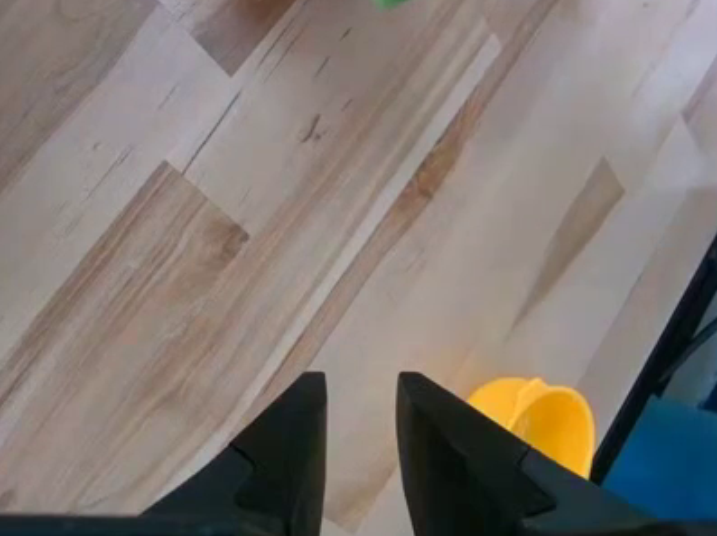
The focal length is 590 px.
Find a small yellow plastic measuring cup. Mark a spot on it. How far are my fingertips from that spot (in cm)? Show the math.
Where the fingertips would meet: pixel (368, 401), depth ≈ 11.0 cm
Small yellow plastic measuring cup: pixel (537, 410), depth ≈ 29.2 cm
Ahead = object depth - fingertip depth = 29.2 - 11.0 = 18.2 cm
Right of the fingertips ≈ 10.2 cm
Down from the fingertips ≈ 3.7 cm
Total distance = √(ahead² + right² + down²) = √(18.2² + 10.2² + 3.7²) = 21.2 cm
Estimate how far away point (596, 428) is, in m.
0.37
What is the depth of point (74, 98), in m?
0.19
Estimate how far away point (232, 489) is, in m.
0.06
